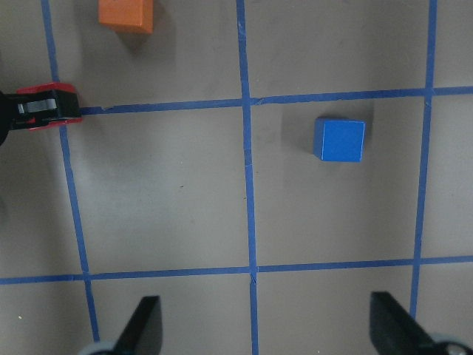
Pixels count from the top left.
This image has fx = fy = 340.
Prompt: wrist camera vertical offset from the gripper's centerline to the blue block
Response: 83 millimeters up.

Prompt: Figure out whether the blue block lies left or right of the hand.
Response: Right.

